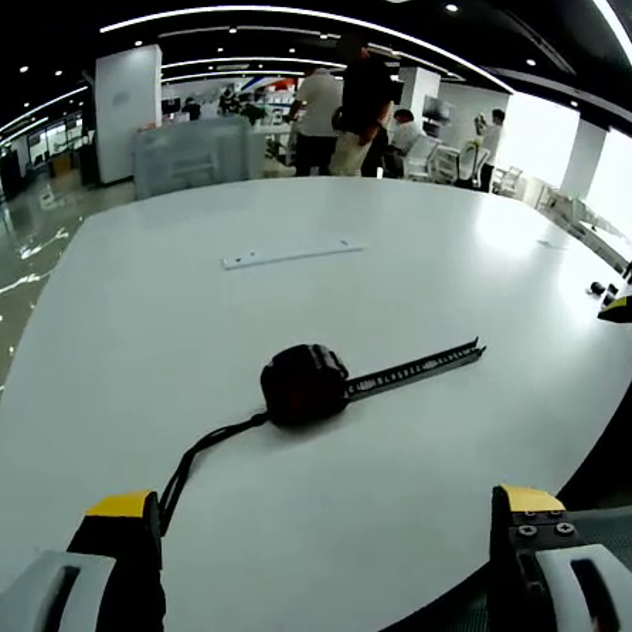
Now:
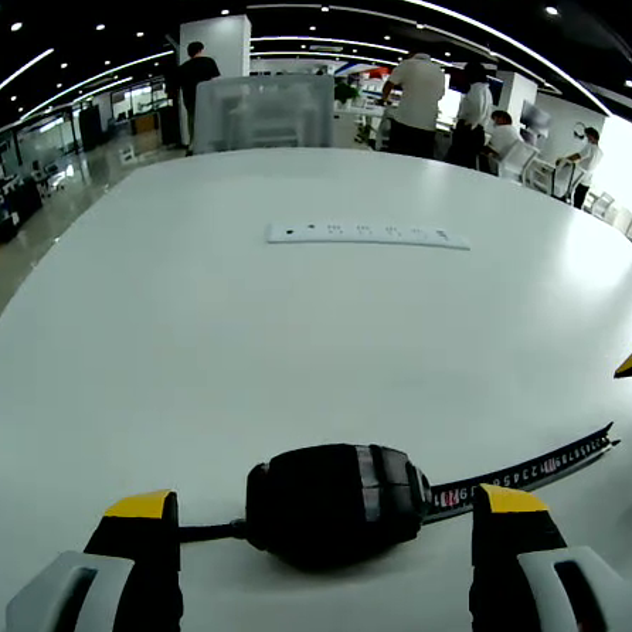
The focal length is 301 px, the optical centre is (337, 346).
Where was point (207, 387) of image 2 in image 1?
[215, 357]
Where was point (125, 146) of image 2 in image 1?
[45, 191]
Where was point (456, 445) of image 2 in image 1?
[365, 361]
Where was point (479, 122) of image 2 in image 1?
[382, 124]
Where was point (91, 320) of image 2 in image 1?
[113, 338]
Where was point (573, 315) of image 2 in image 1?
[448, 279]
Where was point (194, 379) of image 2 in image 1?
[206, 354]
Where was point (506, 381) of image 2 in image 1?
[393, 326]
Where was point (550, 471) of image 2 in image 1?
[430, 367]
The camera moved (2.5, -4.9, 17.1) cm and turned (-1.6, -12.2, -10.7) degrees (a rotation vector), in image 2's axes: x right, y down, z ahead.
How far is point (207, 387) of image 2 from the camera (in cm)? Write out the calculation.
Match in image 1: (215, 357)
Lens distortion: too large to triangulate
Depth by eye ≈ 21.3 cm
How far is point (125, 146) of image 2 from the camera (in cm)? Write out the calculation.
Match in image 1: (45, 191)
Lens distortion: too large to triangulate
Depth by eye ≈ 345.0 cm
